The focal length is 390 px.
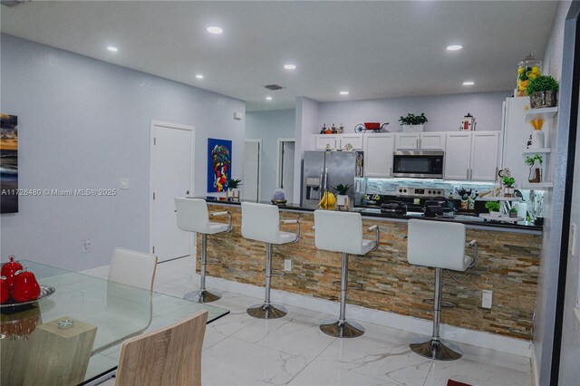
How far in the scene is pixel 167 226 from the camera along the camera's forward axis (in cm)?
581

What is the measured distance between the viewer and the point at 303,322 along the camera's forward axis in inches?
142

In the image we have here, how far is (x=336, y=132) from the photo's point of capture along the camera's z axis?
6949 mm

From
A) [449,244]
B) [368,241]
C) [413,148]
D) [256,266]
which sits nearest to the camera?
[449,244]

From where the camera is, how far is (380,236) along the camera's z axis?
3.51 meters

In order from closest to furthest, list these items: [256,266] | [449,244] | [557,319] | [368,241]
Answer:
[557,319] → [449,244] → [368,241] → [256,266]

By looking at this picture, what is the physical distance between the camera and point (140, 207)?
17.6 ft

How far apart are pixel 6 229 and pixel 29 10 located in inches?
85.7

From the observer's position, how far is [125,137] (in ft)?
16.9

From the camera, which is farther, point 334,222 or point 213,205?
point 213,205

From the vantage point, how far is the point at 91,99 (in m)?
4.74

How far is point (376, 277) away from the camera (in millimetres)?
3559

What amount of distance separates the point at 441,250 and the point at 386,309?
1002 millimetres

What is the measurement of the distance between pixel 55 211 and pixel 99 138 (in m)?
1.03

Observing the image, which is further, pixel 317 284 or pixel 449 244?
pixel 317 284

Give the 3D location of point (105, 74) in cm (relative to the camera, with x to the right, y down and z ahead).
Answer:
(-233, -150, 489)

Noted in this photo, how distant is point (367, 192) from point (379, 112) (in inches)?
55.8

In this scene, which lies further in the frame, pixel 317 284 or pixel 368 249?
pixel 317 284

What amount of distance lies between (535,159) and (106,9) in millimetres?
3616

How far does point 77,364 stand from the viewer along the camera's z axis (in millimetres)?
1482

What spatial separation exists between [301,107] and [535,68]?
4.33 m

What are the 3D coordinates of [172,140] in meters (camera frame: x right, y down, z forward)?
(-1.76, -0.78, 5.80)

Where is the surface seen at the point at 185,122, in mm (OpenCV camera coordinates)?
(-1632, -1095, 6023)
